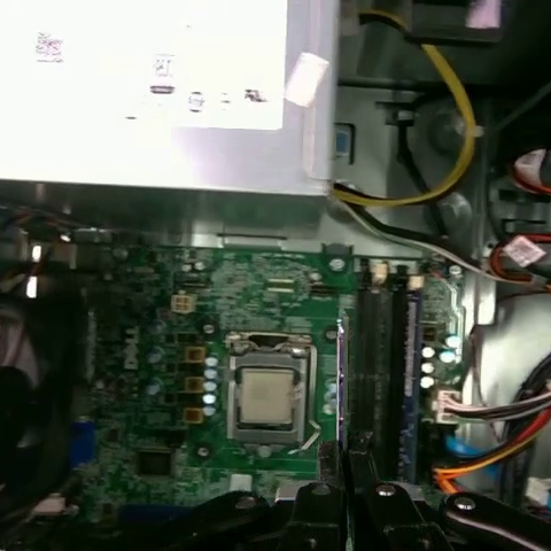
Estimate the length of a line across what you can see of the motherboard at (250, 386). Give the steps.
Actual span ≈ 20.6 cm
Edge pixels: (89, 383), (431, 390)
Apparent span = √((431 − 89)² + (390 − 383)²) = 342 px
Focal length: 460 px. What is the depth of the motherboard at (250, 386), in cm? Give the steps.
Depth = focal length × actual span ÷ apparent span = 460 × 20.6 ÷ 342 = 27.7 cm
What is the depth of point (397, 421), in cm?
26.9
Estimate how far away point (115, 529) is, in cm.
25.6
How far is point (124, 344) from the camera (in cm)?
27.6
